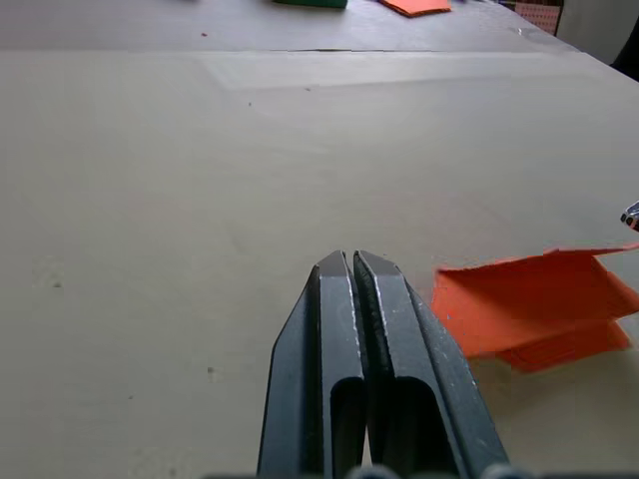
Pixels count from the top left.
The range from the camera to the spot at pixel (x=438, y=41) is 43.2 cm.
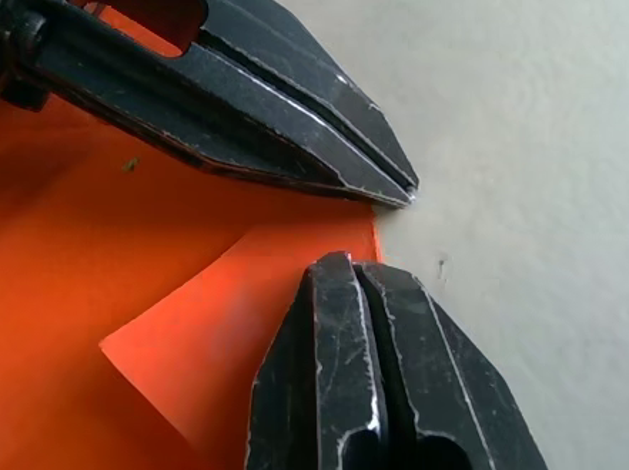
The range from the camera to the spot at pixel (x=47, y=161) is 12.4 cm.
